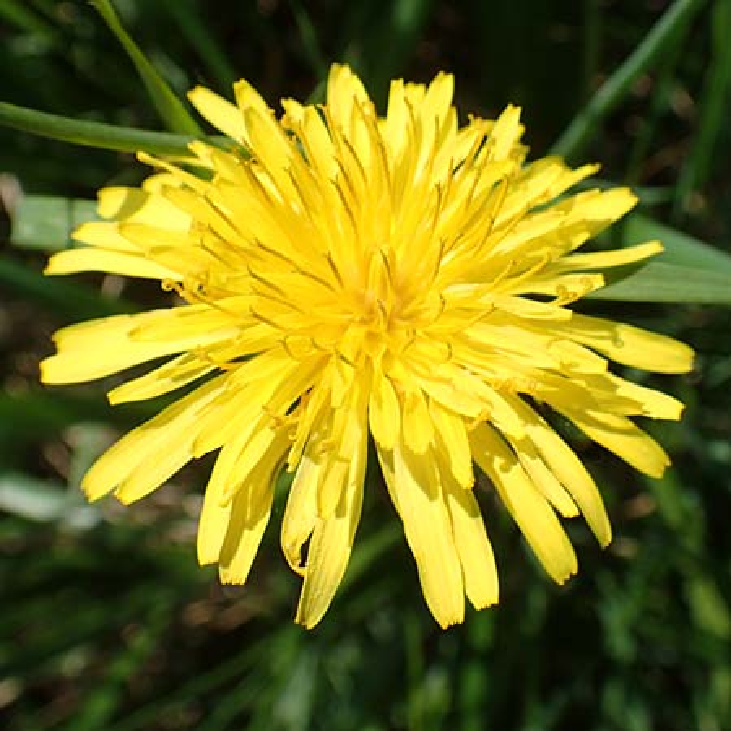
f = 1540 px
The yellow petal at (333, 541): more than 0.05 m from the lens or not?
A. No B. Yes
B. Yes
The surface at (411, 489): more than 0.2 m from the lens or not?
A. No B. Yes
A. No
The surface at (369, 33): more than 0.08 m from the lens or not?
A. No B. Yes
B. Yes
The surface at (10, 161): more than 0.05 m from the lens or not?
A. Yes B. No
A. Yes
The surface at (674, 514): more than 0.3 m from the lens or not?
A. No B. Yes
A. No
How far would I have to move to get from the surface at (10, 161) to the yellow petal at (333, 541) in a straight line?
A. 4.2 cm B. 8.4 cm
A. 4.2 cm
